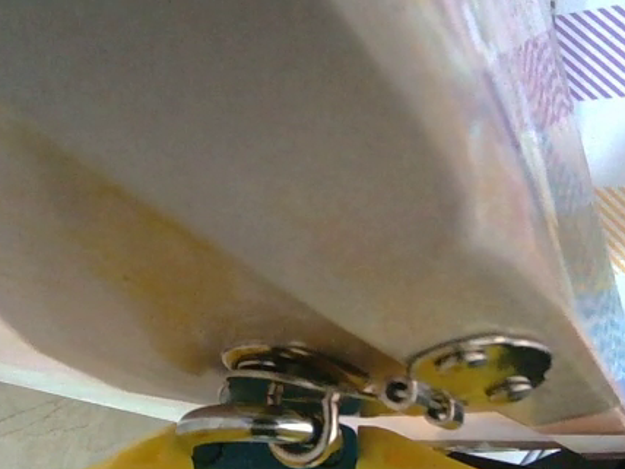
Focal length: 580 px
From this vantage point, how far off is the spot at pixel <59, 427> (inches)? About 6.2 in
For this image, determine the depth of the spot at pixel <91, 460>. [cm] About 16.6 cm
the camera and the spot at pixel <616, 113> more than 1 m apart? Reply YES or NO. NO
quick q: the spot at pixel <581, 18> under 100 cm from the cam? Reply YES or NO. YES
